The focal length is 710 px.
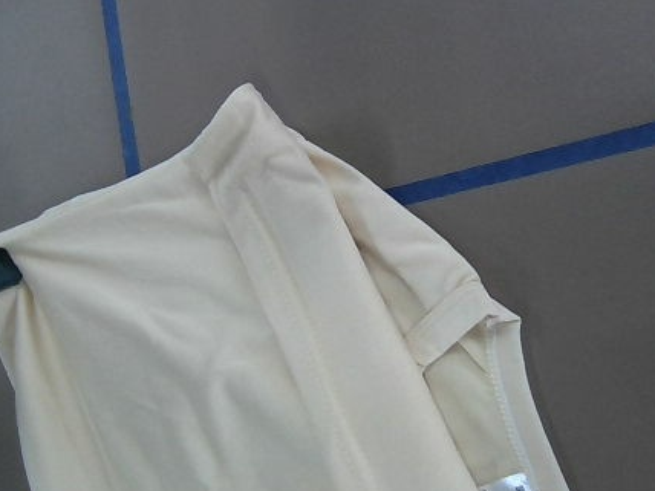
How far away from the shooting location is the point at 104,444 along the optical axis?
377mm

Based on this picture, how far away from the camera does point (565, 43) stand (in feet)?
1.013

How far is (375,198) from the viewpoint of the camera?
33.1cm

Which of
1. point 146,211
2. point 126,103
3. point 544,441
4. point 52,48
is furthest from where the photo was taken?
point 52,48

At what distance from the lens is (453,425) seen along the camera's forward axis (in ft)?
1.023

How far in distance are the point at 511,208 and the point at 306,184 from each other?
9.7 centimetres

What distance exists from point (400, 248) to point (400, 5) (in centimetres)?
12.1

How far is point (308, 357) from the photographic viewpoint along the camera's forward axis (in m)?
0.328

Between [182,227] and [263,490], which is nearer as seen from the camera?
[263,490]

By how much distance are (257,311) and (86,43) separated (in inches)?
8.07

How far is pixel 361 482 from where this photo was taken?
12.25 inches

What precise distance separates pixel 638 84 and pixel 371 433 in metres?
0.192

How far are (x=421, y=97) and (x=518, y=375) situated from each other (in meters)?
0.137

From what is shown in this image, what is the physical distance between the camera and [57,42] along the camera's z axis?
441 mm

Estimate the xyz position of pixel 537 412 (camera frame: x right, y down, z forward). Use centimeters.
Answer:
(9.2, 7.3, 30.5)

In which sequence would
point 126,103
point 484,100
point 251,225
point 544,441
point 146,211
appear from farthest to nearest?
point 126,103, point 146,211, point 251,225, point 484,100, point 544,441

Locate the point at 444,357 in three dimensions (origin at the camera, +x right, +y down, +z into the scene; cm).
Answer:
(5.2, 5.0, 31.4)

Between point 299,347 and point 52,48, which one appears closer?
point 299,347

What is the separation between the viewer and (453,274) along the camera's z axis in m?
0.313

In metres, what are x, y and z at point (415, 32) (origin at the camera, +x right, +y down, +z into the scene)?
(0.043, -0.103, 0.339)

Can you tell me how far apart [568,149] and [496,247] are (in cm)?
5.4

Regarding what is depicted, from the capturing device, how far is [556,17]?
0.311 meters
